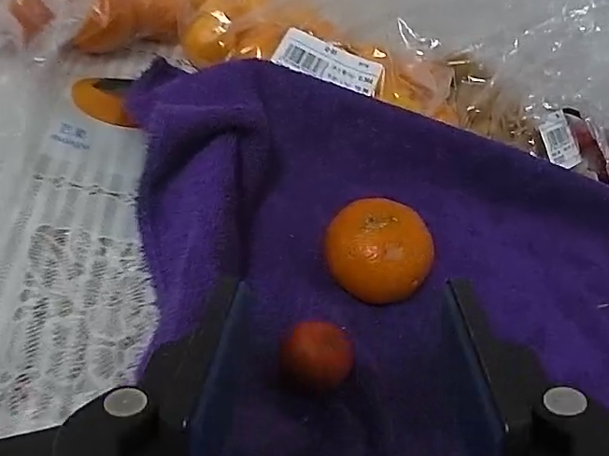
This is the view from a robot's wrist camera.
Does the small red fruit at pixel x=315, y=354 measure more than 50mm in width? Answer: no
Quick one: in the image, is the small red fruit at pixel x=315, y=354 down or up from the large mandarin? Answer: down
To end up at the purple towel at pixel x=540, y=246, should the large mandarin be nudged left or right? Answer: right
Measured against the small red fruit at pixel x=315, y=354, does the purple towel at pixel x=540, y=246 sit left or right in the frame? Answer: right
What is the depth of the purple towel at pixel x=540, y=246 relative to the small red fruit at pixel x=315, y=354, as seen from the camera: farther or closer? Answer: farther
